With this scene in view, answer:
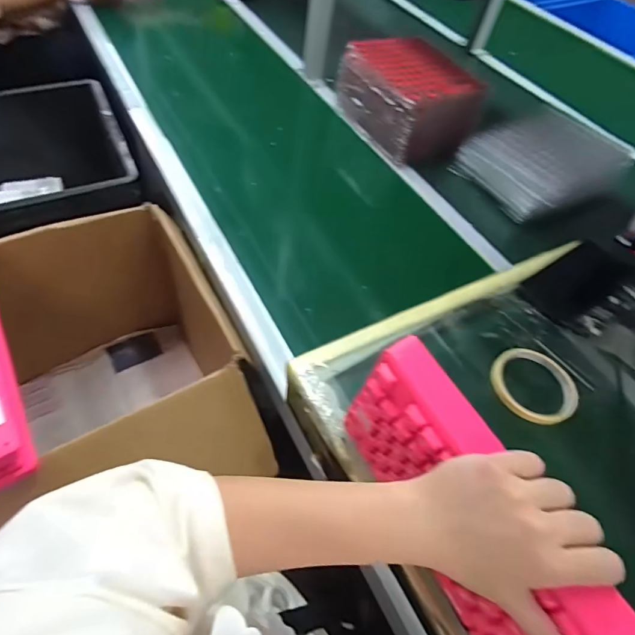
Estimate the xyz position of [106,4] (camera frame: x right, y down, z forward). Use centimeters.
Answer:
(-67.4, -99.2, 126.6)

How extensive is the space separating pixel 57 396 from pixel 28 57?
1.136 metres

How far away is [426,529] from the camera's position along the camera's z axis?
0.891ft

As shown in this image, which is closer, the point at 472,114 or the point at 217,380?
the point at 217,380

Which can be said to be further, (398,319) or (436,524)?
(398,319)

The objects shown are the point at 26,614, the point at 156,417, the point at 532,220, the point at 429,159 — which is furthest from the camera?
the point at 429,159

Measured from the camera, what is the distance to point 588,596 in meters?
0.255

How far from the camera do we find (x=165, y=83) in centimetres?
227.0

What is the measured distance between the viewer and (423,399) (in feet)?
1.038

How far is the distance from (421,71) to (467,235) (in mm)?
352

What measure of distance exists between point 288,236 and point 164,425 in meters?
0.975

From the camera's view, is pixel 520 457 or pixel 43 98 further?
pixel 43 98

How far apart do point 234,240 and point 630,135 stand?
1397mm

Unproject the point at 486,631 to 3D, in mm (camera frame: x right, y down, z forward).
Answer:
(123, 233, 319)

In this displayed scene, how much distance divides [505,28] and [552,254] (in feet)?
5.048

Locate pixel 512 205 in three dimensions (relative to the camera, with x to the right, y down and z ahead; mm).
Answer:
(360, -208, 817)

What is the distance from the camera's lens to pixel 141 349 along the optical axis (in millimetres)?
961

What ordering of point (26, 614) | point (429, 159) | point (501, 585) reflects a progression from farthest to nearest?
1. point (429, 159)
2. point (501, 585)
3. point (26, 614)

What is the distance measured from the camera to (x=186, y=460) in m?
0.516

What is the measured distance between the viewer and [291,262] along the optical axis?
1421mm

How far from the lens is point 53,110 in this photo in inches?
40.97

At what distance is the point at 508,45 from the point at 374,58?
112.6 cm

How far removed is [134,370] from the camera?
0.941 m
